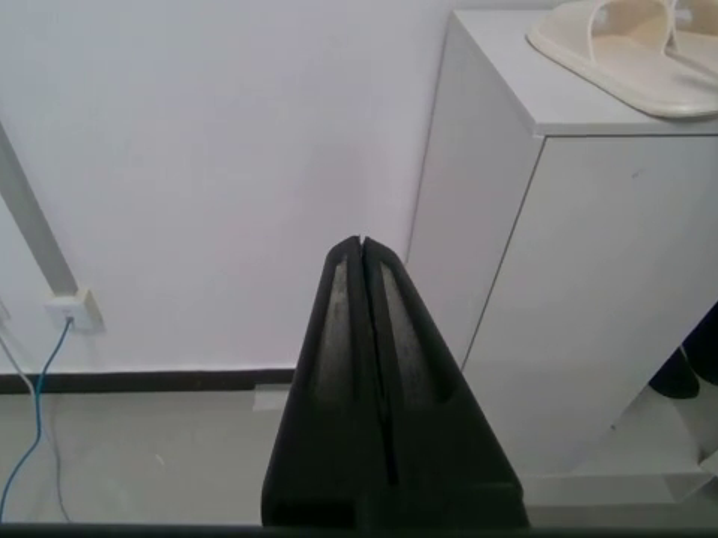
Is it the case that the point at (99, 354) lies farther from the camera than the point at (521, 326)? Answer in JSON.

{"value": true}

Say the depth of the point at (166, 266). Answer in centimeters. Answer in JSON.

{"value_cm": 87.5}

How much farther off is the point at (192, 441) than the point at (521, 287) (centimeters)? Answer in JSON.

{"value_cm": 54.5}

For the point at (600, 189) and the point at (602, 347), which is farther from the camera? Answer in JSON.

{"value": "point at (602, 347)"}

